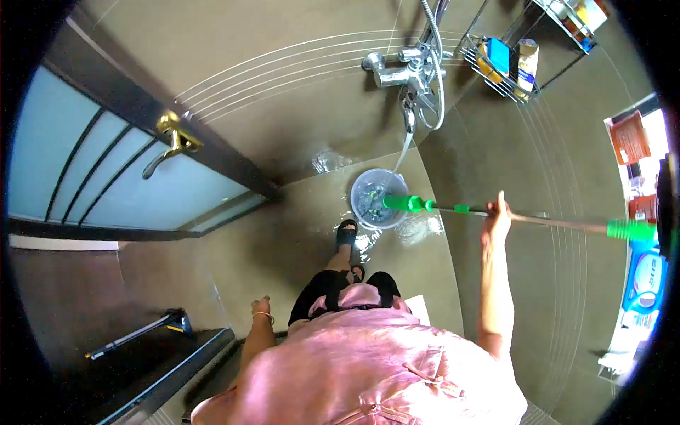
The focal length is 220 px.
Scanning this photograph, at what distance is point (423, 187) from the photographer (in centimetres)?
141.3

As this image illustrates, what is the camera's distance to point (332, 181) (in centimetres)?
134.1

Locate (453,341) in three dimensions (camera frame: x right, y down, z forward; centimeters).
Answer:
(15.0, 17.8, 22.1)

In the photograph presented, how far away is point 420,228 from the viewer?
133.3 centimetres

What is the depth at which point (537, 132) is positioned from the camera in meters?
0.426

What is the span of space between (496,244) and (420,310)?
42.41 inches

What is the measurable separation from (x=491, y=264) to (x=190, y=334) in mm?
1759

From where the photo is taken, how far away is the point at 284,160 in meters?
0.983

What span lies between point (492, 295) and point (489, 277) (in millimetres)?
38

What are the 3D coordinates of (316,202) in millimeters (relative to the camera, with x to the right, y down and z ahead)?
(-152, -31, 1339)

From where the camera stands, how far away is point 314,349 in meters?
0.222

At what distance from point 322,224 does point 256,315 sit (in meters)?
0.800

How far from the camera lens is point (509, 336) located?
270 millimetres

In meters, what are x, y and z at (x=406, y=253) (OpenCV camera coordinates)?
(0.413, 0.285, 1.318)

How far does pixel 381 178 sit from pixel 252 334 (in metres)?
1.029

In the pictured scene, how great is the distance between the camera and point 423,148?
1.298 m

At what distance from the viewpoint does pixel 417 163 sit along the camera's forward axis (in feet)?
4.547
